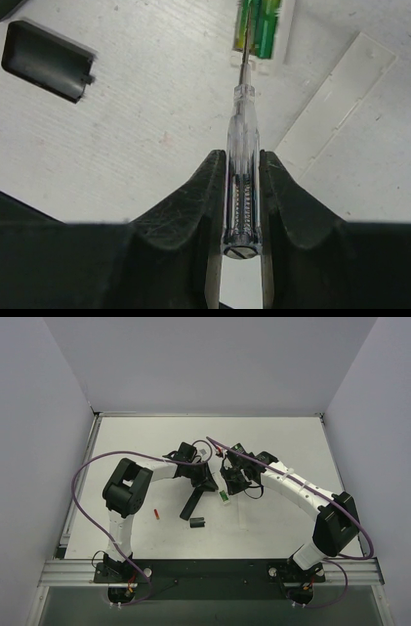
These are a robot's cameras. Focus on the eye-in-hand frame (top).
The span of the black cover located at column 46, row 62 along its longest direction is 6 cm.
The straight-line distance between the white cover located at column 339, row 106 and the screwdriver located at column 241, row 140 is 13 cm.
From the camera's viewpoint, the closer of the black cover located at column 46, row 62 and the screwdriver located at column 241, row 140 is the screwdriver.
